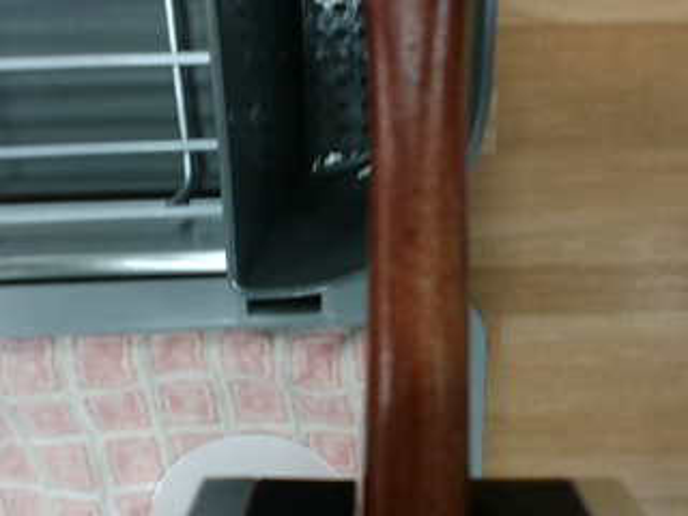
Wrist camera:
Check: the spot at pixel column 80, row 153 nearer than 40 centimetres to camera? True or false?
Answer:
true
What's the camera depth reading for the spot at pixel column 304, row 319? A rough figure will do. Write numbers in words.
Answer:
eighteen centimetres
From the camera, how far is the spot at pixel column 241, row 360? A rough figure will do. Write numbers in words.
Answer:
twenty centimetres
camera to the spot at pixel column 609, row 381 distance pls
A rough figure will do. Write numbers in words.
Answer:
thirty-three centimetres
